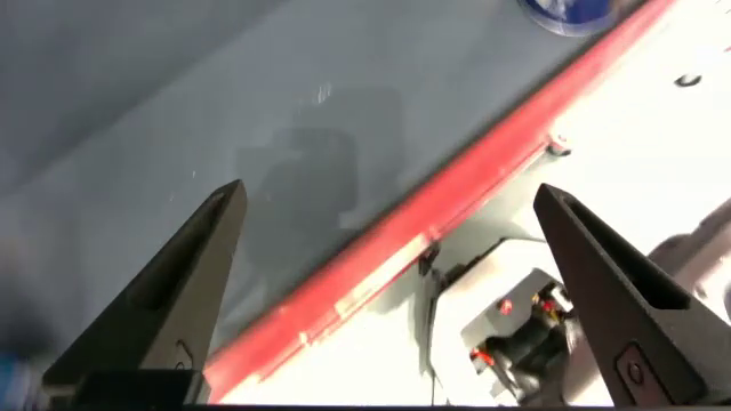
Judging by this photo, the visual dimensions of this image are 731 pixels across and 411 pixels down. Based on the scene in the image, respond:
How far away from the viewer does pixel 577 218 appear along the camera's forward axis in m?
0.11

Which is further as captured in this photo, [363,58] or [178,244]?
[363,58]

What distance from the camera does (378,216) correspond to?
0.21 metres

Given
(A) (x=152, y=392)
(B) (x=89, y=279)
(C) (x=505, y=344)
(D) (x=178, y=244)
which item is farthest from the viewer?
(C) (x=505, y=344)

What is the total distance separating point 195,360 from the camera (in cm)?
9.1

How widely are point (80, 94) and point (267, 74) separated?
0.11 meters

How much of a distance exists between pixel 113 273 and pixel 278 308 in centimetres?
9.0

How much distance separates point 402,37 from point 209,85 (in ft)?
0.39

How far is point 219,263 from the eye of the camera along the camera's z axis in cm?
10.8

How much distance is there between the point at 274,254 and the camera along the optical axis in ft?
0.66

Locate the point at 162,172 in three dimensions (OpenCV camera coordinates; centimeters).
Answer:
(-11.3, -2.3, 21.2)

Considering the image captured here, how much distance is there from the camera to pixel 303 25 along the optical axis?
23.2 cm

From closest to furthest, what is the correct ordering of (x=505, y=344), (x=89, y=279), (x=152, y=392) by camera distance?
(x=152, y=392) < (x=89, y=279) < (x=505, y=344)

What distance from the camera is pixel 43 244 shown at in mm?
204

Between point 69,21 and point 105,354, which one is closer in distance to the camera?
point 105,354

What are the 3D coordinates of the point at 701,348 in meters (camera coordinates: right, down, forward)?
(0.064, 0.025, 0.072)

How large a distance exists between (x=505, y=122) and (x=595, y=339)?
5.92 inches

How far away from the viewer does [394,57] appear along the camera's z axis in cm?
22.7

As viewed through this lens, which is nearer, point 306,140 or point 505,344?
point 306,140

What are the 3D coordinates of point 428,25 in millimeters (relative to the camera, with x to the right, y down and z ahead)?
(40, -116, 231)

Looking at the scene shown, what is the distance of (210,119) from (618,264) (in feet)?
0.68

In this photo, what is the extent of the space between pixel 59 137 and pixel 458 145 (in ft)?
0.75

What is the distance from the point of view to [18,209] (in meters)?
0.21
